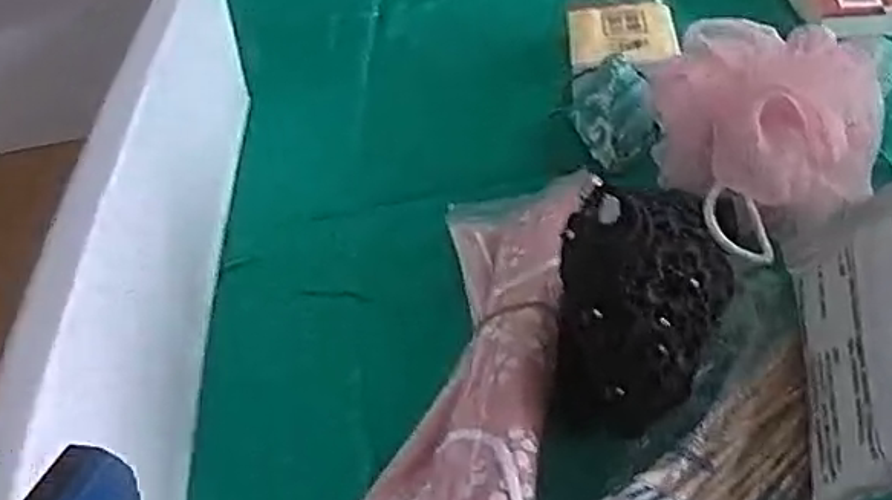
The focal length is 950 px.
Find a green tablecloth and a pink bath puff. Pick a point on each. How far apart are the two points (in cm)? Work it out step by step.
Green tablecloth: at (367, 127), depth: about 47.0 cm
Pink bath puff: at (765, 112), depth: about 33.7 cm
Gap across the image: about 16.8 cm
Depth gap = 47.0 - 33.7 = 13.3 cm
Total distance = sqrt(gap across the image^2 + depth gap^2) = sqrt(16.8^2 + 13.3^2) = 21.4 cm
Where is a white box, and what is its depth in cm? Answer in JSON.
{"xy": [92, 204], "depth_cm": 25.8}
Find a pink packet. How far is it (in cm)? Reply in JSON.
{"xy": [459, 448], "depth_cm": 26.5}
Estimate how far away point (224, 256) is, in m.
0.394
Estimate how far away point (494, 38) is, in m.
0.536
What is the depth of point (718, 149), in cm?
34.6
